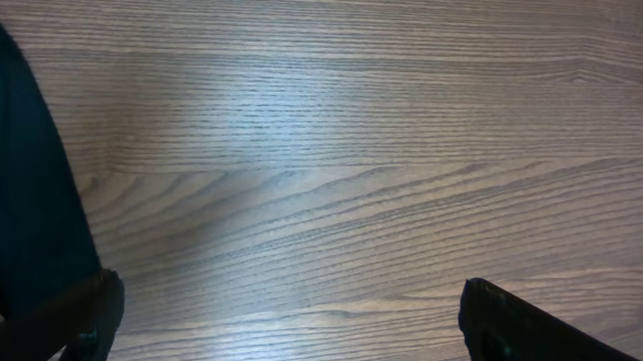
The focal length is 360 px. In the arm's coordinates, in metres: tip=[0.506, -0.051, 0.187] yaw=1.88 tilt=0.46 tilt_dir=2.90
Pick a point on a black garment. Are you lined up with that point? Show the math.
Black garment: at (20, 229)
Spot straight below the gripper: (231, 191)
Gap right in the image: about -0.142 m
Gap up in the image: about -0.021 m
Image right, in the arm's axes = (cos(yaw), sin(yaw)) = (cos(1.88), sin(1.88)) = (-0.304, 0.953)
Image up, in the arm's axes = (-sin(yaw), cos(yaw)) = (-0.953, -0.304)
Move = gap right * image right + gap up * image up = -0.142 * (-0.304, 0.953) + (-0.021) * (-0.953, -0.304) = (0.063, -0.129) m
Target = tip + move = (0.506, -0.051) + (0.063, -0.129) = (0.569, -0.180) m
Distance to move = sqrt(0.063^2 + (-0.129)^2) = 0.144 m
Lined up (within 0.02 m)? 0.144 >= 0.02, so no
